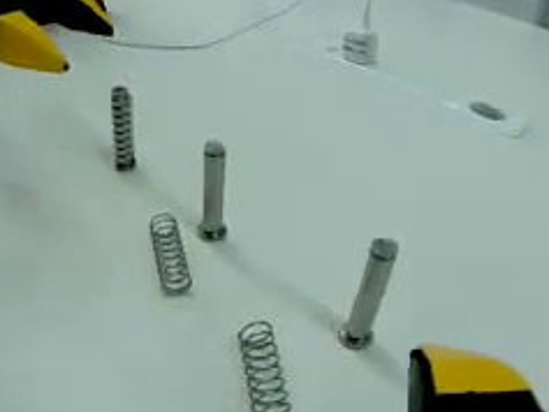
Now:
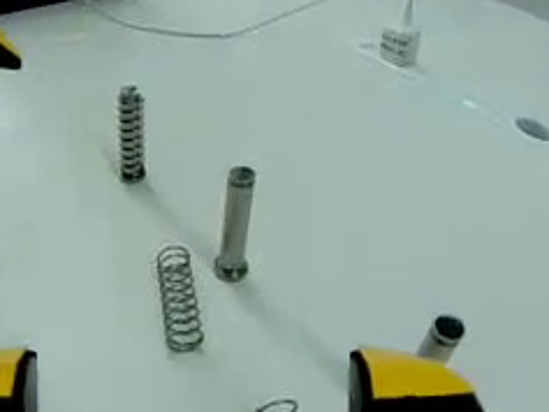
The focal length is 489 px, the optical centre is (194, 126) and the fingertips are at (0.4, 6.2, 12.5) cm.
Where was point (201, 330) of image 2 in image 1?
[189, 278]
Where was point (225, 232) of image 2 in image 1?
[205, 199]
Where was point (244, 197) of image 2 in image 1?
[219, 166]
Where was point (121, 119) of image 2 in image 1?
[114, 115]
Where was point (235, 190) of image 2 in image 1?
[211, 161]
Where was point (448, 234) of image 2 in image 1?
[405, 201]
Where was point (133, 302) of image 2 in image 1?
[131, 261]
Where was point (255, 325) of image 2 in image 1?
[236, 275]
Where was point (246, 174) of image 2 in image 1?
[219, 146]
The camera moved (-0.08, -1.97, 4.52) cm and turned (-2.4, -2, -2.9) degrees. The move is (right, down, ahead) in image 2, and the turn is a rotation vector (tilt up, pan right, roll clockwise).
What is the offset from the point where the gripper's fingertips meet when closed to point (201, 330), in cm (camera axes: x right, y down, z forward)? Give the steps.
In image 1: (189, 278)
Lens distortion: too large to triangulate
Depth ≈ 19.2 cm
Right of the camera ≈ 0.3 cm
Down from the camera ≈ 8.5 cm
From the fingertips = (right, down, depth) − fingertips = (0.3, 8.5, 19.2) − (0.4, 6.2, 12.5) = (-0.1, 2.3, 6.7) cm
Is that point where the fingertips would close? no
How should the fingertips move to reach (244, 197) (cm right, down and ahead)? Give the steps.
In image 1: (219, 166)
Lens distortion: small
With the camera's turn undone = (219, 166) rotated by (2.4, 2, 2.9) degrees = (235, 147)
Parallax in y = 147 − 197 = -50 px
Pixels from centre = 147 − 126 = 21 px
Depth = (focal length × move down − pixels from centre × move ahead) ÷ parallax = (489 × (-1.97) − 21 × 4.52) ÷ (-50) = (-963.33 − 94.92) ÷ (-50) = -1058.25 ÷ (-50) = 21.2 cm
Right of the camera = (x − centre x) × depth ÷ focal length = (244 − 194) × 21.2 ÷ 489 = 2.2 cm
Down from the camera = (y − centre y) × depth ÷ focal length = (197 − 126) × 21.2 ÷ 489 = 3.1 cm
From the fingertips = (right, down, depth) − fingertips = (2.2, 3.1, 21.2) − (0.4, 6.2, 12.5) = (1.8, -3.1, 8.7) cm
Is that point where the fingertips would close? no
